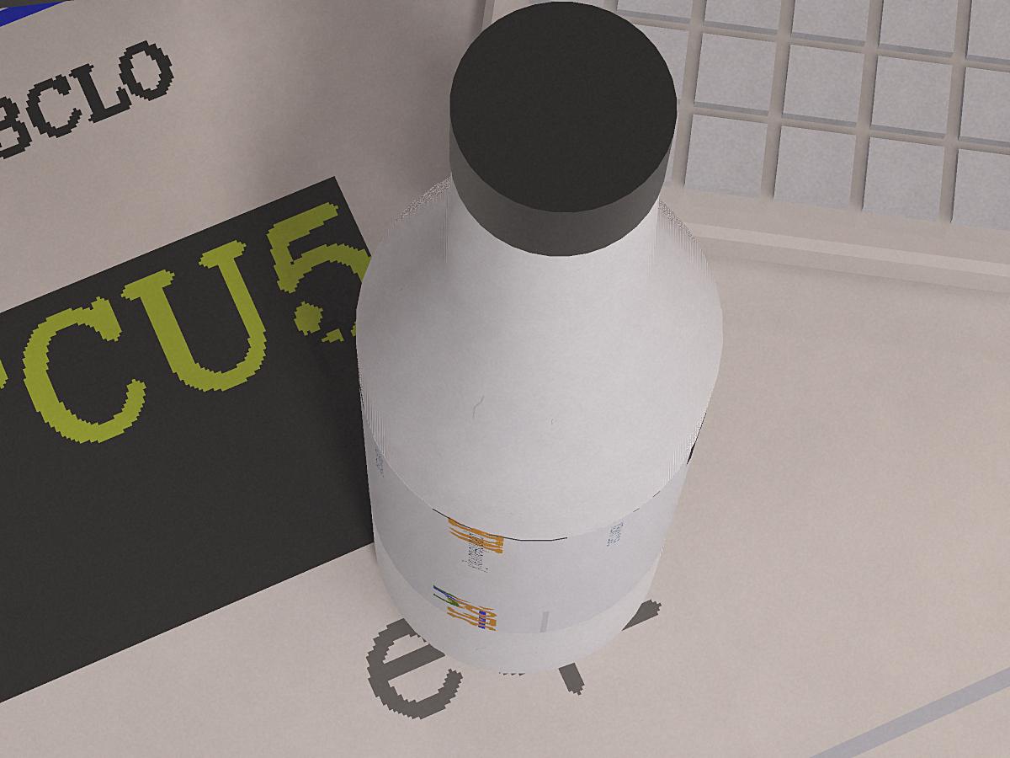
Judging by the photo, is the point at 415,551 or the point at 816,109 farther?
the point at 816,109

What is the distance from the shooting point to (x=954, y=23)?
61.1 cm

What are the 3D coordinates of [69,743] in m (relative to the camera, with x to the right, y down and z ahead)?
(-0.089, 0.074, 0.578)

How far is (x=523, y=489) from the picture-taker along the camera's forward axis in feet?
1.474

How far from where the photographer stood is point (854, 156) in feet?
1.984

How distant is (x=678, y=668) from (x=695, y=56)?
0.433 feet

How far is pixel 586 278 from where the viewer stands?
395 mm

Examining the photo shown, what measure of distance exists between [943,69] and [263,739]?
20.3 centimetres

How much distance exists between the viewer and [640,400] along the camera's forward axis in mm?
439

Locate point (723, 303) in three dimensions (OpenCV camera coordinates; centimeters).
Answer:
(4.7, -1.6, 60.9)

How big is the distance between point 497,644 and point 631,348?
0.473ft

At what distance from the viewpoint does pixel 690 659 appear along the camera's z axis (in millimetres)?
586

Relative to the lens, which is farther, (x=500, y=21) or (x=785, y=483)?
(x=785, y=483)

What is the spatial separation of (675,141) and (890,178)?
0.046 meters

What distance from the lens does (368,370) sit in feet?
1.495

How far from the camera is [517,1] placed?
614 millimetres

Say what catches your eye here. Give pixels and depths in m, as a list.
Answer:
- bottle (537, 349): 0.420 m

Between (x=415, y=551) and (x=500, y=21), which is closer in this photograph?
(x=500, y=21)
